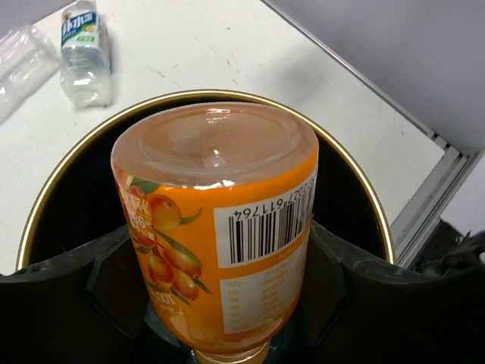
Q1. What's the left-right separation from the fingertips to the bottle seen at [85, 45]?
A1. 23.0 cm to the left

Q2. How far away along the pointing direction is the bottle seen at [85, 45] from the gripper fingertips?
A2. 36.9 cm

